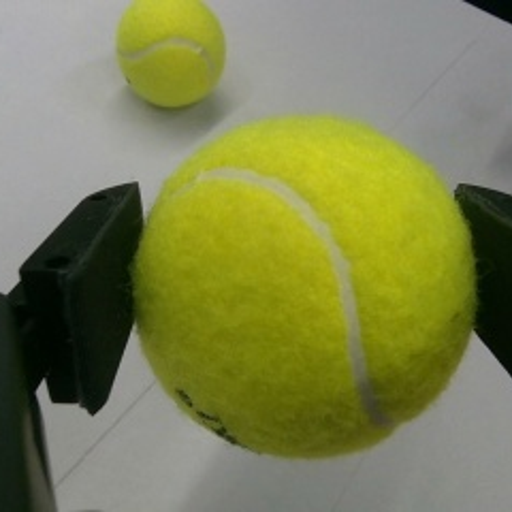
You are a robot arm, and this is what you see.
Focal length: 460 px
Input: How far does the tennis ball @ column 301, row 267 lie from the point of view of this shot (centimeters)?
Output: 8cm
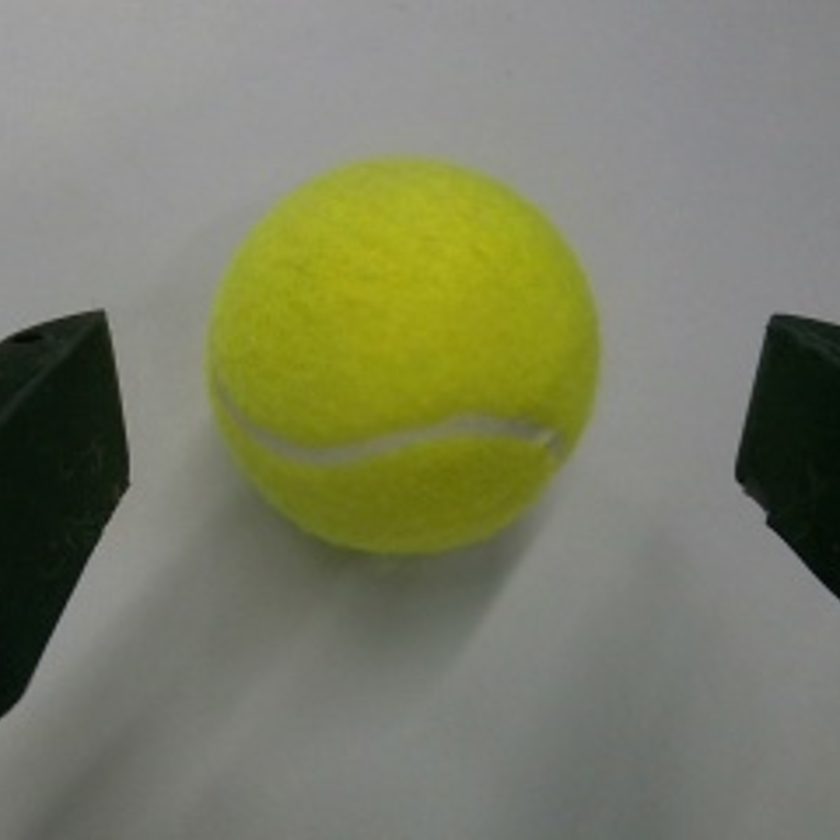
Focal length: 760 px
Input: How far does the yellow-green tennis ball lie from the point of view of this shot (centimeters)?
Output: 10cm
